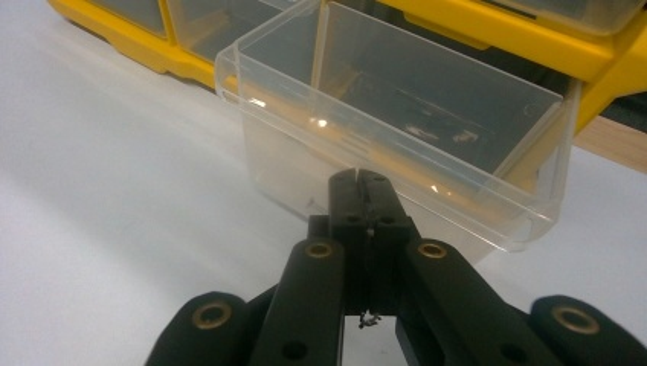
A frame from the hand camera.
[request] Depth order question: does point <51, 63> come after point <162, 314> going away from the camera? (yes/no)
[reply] Yes.
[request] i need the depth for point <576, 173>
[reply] 25.1 cm.
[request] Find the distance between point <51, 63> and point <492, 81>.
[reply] 31.1 cm.
